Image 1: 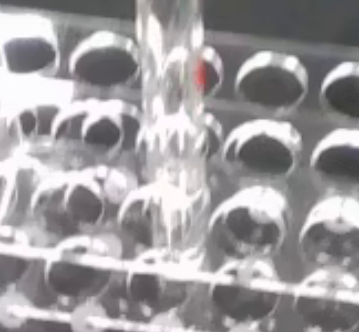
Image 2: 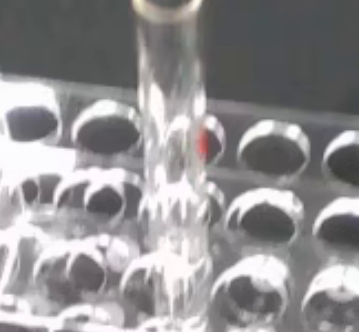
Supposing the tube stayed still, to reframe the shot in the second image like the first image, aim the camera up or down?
Down
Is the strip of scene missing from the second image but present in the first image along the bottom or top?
Bottom
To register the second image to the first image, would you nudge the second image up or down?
Up
